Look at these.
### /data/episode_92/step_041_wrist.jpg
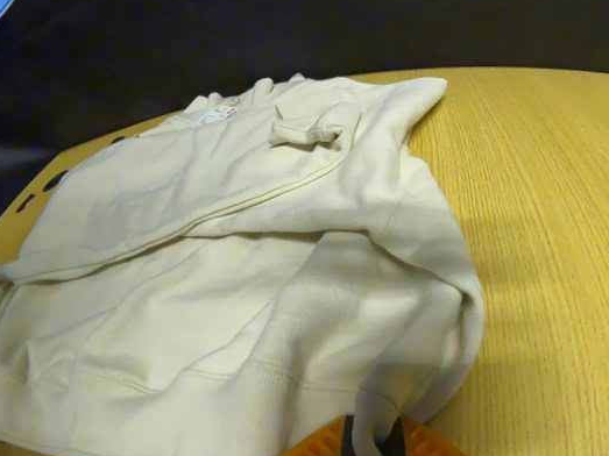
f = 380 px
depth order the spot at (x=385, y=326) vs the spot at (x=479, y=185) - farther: The spot at (x=479, y=185).
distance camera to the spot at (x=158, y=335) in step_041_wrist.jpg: 22 cm.
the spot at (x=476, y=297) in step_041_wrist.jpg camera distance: 17 cm.
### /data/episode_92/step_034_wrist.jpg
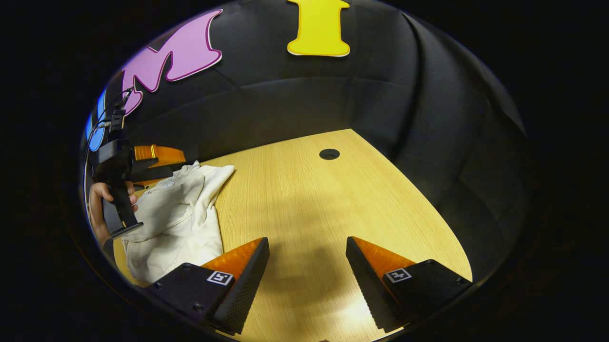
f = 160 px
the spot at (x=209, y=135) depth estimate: 39 cm.
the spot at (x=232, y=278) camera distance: 6 cm.
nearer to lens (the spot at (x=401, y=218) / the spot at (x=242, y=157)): The spot at (x=401, y=218).
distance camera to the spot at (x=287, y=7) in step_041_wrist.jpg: 37 cm.
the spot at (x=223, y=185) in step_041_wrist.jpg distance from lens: 31 cm.
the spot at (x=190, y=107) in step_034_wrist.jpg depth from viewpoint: 28 cm.
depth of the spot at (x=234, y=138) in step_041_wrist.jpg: 38 cm.
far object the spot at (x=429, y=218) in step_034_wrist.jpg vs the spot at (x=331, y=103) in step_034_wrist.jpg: The spot at (x=331, y=103) in step_034_wrist.jpg.
